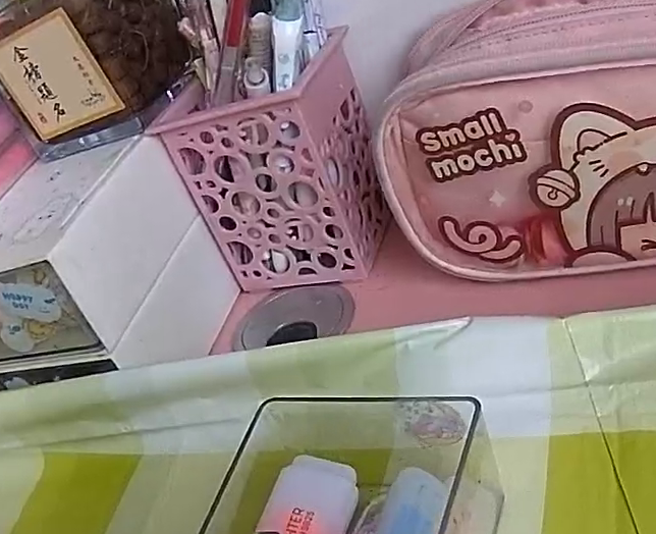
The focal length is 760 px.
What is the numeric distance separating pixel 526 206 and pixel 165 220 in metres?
0.155

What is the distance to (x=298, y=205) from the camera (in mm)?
339

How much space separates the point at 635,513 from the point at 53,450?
247 mm

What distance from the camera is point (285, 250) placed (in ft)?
1.173

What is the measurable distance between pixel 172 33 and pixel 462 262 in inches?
6.94

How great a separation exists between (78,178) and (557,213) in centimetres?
19.7

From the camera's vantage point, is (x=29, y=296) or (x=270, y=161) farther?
(x=270, y=161)

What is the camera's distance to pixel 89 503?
0.294 meters

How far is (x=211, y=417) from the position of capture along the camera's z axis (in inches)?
11.65

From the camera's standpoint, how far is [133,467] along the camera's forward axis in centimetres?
30.2

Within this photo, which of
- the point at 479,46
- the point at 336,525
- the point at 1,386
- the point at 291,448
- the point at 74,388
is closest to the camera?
the point at 336,525

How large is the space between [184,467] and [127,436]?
3.2cm

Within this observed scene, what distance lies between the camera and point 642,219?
0.267 meters

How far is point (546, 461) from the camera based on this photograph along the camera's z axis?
234 mm

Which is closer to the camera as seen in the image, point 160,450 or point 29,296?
point 29,296

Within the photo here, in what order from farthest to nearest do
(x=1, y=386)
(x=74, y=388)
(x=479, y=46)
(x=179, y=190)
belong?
(x=179, y=190), (x=1, y=386), (x=74, y=388), (x=479, y=46)

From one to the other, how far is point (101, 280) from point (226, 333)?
85 millimetres

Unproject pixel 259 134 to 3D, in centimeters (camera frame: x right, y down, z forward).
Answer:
(-2.9, -5.7, 31.9)

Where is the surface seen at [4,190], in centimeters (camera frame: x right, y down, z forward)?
(-15.5, -4.1, 34.3)

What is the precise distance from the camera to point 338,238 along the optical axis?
1.126 feet

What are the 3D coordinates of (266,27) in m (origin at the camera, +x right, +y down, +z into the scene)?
(-0.025, -0.099, 0.301)

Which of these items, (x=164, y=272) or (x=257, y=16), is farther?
(x=164, y=272)

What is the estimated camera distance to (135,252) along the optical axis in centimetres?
31.0
